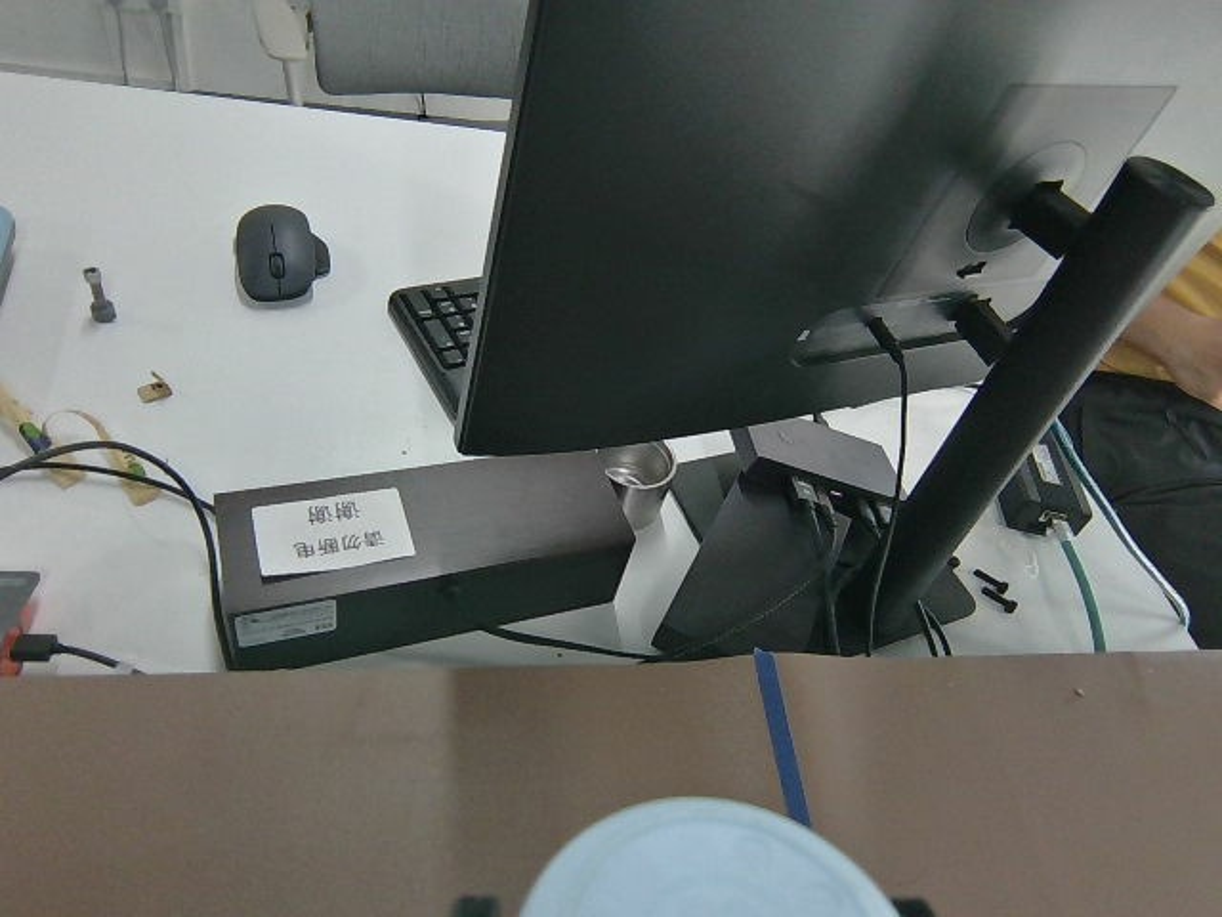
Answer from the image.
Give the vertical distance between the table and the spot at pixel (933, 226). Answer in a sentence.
It's 273mm up.

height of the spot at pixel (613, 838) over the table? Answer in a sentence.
It's 285mm up.

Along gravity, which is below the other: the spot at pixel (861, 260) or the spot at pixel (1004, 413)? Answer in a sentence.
The spot at pixel (1004, 413) is lower.

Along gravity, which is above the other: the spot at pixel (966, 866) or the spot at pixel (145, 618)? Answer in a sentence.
It's the spot at pixel (966, 866).

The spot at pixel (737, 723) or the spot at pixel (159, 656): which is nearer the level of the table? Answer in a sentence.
The spot at pixel (159, 656) is lower.

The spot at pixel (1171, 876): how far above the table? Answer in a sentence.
It's 102mm up.

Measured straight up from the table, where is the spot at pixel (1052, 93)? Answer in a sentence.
Its height is 343mm.

